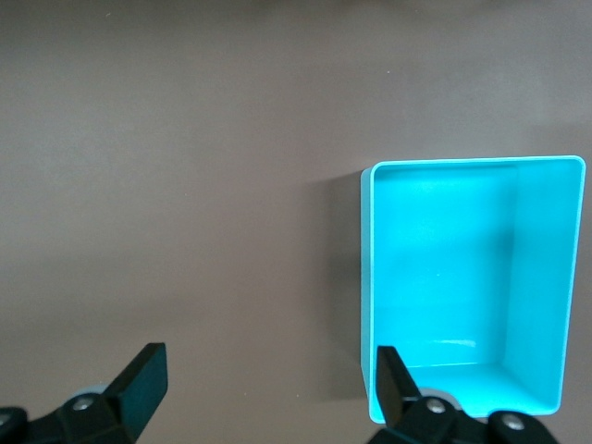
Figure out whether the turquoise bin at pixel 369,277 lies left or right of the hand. Right.
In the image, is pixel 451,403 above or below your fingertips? Below.
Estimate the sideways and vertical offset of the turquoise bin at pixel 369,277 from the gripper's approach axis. 10.0cm to the right and 3.8cm down.
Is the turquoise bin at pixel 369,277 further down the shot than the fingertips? No.
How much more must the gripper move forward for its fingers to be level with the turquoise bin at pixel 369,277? 26.7cm.
